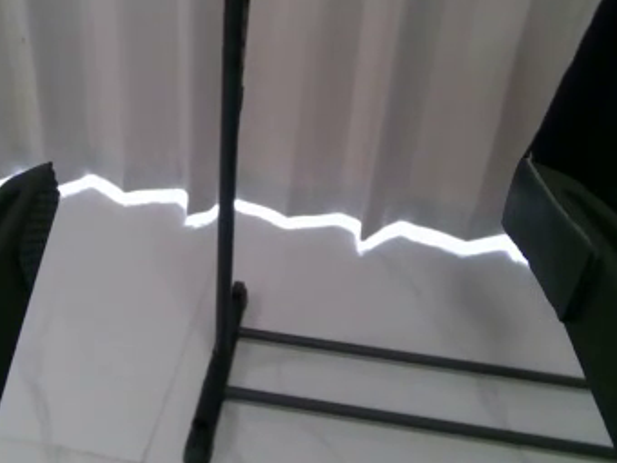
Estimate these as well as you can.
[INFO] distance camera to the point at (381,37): 128cm
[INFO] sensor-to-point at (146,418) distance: 89cm
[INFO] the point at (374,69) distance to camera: 132cm
